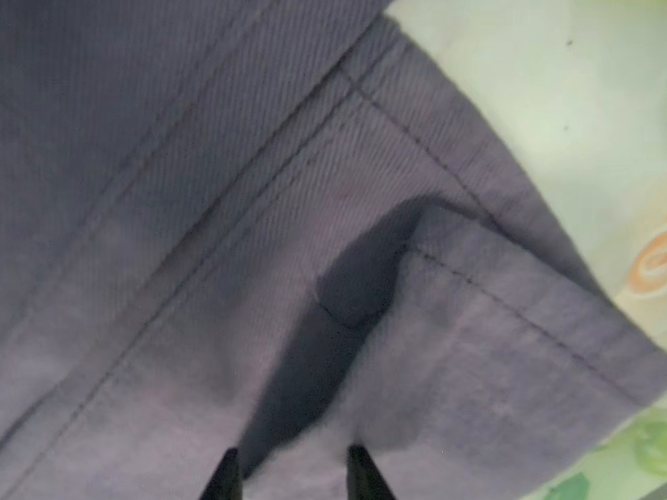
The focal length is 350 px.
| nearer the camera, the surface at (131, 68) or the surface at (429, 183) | The surface at (131, 68). |
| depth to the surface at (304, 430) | 11.7cm. |
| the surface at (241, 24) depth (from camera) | 7.5cm. |
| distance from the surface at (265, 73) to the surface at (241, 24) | 1.0cm. |
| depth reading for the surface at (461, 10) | 8.7cm. |
